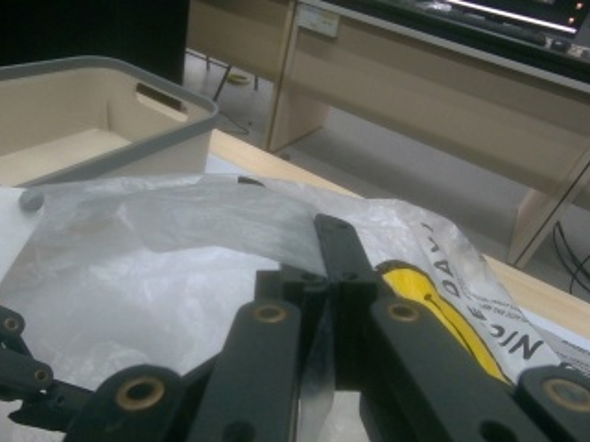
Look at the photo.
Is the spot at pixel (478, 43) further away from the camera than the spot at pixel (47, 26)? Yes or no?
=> yes
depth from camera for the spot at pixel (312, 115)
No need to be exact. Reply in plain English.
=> From the lens, the spot at pixel (312, 115) is about 2.2 m away.
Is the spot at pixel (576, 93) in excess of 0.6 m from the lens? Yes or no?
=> yes
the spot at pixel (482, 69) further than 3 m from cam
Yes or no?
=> no
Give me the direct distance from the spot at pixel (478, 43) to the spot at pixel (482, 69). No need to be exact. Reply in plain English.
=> distance from the spot at pixel (478, 43) to the spot at pixel (482, 69) is roughly 0.1 m
